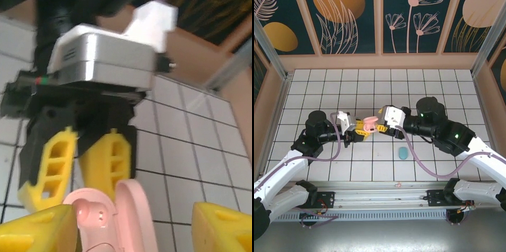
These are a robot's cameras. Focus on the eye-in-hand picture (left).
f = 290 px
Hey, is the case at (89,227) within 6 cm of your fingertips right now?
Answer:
No
